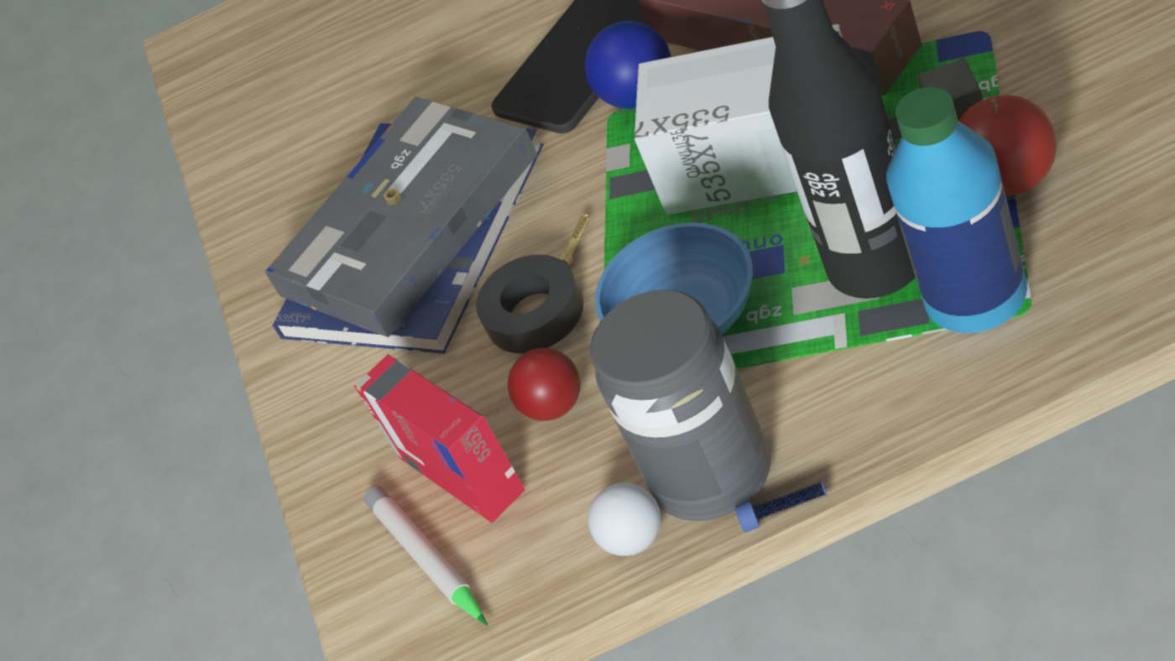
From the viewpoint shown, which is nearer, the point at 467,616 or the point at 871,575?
the point at 467,616

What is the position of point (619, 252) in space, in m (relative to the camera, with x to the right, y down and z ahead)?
(0.019, -0.047, 1.292)

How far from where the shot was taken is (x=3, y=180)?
3048 mm

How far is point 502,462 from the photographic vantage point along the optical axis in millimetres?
1212

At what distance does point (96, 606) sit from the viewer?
2470 mm

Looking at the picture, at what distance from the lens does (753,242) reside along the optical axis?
1.304 m

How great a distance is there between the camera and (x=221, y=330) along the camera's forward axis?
2.704 m

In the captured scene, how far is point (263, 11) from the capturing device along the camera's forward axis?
1617 millimetres

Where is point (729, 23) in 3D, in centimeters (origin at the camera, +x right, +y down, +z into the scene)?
(9.2, -19.8, 138.7)

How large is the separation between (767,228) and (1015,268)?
176mm

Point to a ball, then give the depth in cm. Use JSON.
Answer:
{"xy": [544, 384], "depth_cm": 123.4}

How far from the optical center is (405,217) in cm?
135.7

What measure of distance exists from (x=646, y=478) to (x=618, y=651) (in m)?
1.065

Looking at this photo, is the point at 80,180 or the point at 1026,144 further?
the point at 80,180

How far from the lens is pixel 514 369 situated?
124.5 cm

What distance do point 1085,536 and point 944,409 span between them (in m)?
0.997

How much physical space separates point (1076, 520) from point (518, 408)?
104.1 cm
